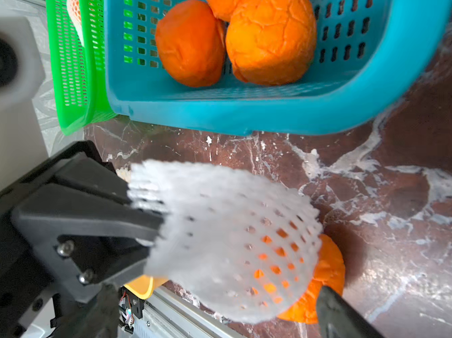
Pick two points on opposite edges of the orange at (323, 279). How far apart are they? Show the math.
Physical size ≈ 5.6 cm
Endpoints: (301, 322), (339, 249)
Size in pixels = √((339 - 301)² + (322 - 249)²) = 82 px
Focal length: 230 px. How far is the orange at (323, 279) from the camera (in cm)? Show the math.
Distance = focal length × physical size / size in pixels = 230 × 5.6 / 82 = 15.7 cm
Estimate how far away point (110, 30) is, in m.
0.229
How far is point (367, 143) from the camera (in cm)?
16.2
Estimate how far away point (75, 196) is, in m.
0.110
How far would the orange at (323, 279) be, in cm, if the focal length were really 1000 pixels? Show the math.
Distance = focal length × physical size / size in pixels = 1000 × 5.6 / 82 = 68.3 cm
